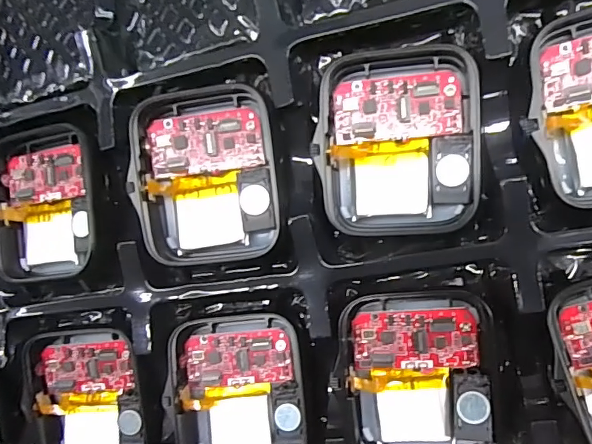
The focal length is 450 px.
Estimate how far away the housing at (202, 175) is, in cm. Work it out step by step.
Edge pixels: (202, 88), (202, 265)
Real span ~ 4.5 cm
Apparent span = 265 - 88 = 177 px
Depth = focal length * real span / apparent span = 450 * 4.5 / 177 = 11.4 cm
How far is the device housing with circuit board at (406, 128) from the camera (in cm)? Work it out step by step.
Edge pixels: (395, 49), (395, 235)
Real span ~ 4.4 cm
Apparent span = 235 - 49 = 186 px
Depth = focal length * real span / apparent span = 450 * 4.4 / 186 = 10.6 cm
